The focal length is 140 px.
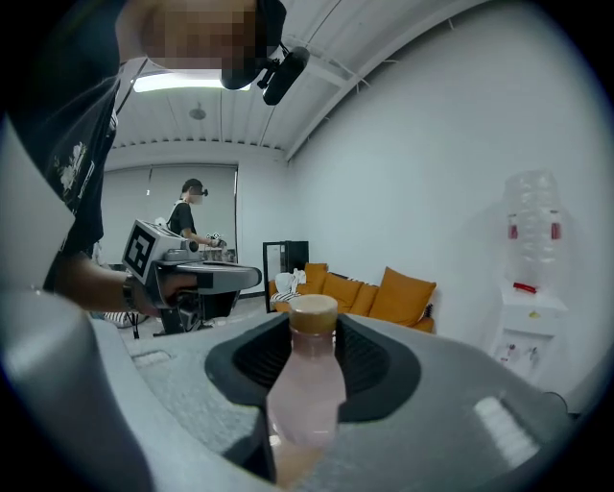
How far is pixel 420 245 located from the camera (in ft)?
2.941

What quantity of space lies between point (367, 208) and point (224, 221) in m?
2.661

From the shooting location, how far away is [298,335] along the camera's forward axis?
93 mm

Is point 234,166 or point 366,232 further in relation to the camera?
point 234,166

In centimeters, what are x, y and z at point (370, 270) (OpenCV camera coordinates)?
(59.9, 26.4, 131.7)

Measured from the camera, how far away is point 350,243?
5.120 ft

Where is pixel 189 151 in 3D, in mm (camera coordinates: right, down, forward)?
(-2309, -1779, 2041)

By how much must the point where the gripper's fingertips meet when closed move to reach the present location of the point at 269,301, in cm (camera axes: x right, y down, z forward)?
(-60.4, 84.4, 199.3)

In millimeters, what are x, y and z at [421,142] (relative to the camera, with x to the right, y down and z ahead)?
(846, -752, 785)

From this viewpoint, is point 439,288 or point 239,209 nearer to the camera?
point 439,288

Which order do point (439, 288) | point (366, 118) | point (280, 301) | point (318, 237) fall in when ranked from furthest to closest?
point (318, 237), point (280, 301), point (366, 118), point (439, 288)

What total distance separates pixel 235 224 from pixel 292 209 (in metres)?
1.207

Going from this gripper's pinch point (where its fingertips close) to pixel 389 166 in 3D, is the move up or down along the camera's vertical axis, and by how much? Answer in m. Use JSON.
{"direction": "up", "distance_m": 0.722}

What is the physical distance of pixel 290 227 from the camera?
10.041 feet

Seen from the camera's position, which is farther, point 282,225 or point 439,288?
point 282,225

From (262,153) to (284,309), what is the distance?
298.4 centimetres

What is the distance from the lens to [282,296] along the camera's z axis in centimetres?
185.7

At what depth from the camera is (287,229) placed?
10.066 ft

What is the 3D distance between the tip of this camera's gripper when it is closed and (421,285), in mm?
1071

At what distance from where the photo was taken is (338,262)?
5.756 ft

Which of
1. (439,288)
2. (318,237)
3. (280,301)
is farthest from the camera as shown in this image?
(318,237)

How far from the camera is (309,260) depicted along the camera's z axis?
2.411 metres

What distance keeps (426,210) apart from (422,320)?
0.773 m

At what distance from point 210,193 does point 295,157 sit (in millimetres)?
1932

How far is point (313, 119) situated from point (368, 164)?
48.91 inches

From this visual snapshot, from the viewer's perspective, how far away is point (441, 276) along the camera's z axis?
75.2cm

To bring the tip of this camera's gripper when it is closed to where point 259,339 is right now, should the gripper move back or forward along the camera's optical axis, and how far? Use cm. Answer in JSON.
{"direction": "back", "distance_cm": 3.6}
